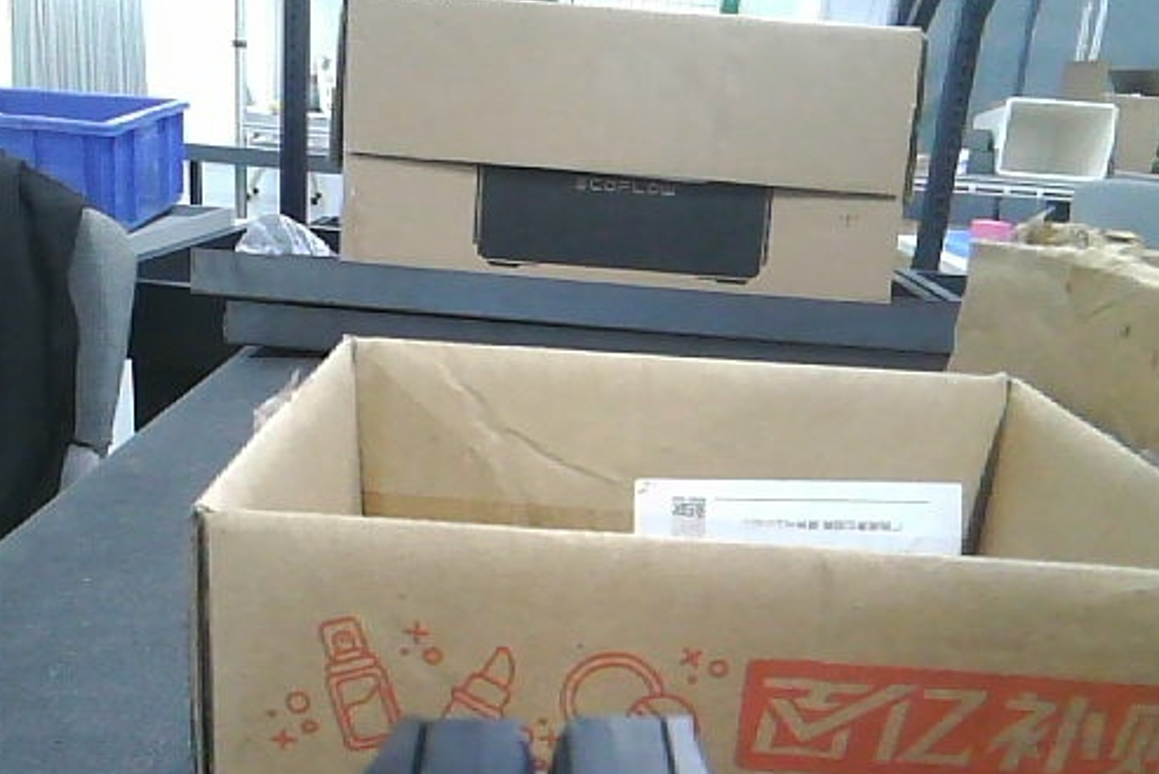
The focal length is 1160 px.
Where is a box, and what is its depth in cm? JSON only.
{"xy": [612, 144], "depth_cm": 94.1}
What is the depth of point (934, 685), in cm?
22.0
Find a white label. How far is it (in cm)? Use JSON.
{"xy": [910, 516], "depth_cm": 34.3}
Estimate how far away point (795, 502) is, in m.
0.340
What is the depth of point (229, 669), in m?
0.227
